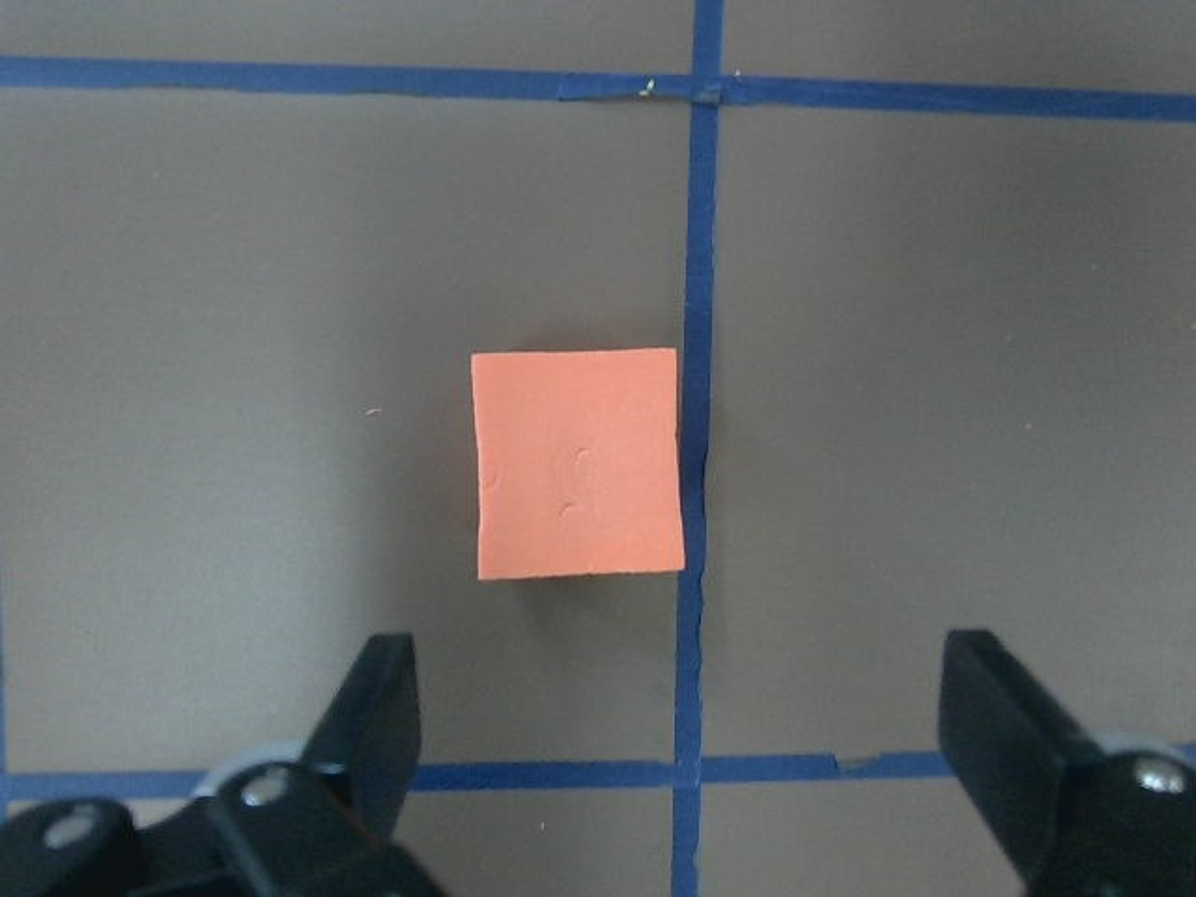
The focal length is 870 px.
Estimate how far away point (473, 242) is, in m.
0.294
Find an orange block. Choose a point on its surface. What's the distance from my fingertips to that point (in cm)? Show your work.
Where the fingertips would meet: pixel (675, 657), depth ≈ 15.9 cm
Orange block: pixel (580, 496), depth ≈ 24.1 cm
Forward = object depth - fingertip depth = 24.1 - 15.9 = 8.2 cm
Right of the fingertips ≈ -2.1 cm
Down from the fingertips ≈ -2.5 cm
Straight-line distance = √(forward² + right² + down²) = √(8.2² + (-2.1)² + (-2.5)²) = 8.8 cm
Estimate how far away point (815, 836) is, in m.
0.317
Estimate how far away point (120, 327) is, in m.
0.291
